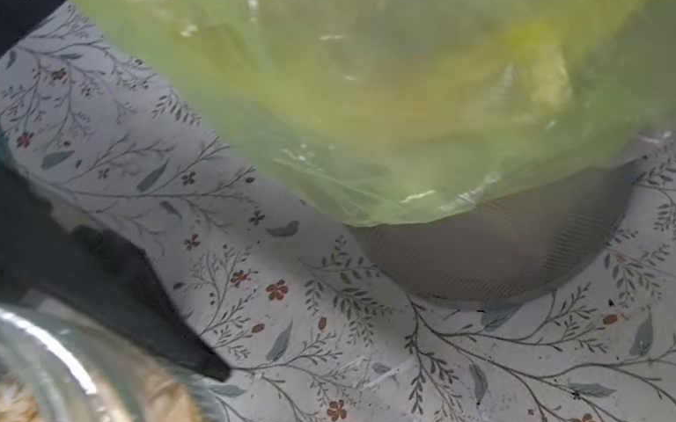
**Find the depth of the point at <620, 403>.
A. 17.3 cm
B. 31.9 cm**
B.

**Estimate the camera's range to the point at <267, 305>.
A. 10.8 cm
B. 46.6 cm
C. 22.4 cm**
B.

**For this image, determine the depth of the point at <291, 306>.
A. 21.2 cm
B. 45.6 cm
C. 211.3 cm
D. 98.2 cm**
B.

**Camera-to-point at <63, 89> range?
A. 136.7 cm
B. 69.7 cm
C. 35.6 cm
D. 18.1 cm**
B.

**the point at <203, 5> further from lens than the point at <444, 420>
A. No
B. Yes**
A.

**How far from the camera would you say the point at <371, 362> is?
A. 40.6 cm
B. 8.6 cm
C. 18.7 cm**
A.

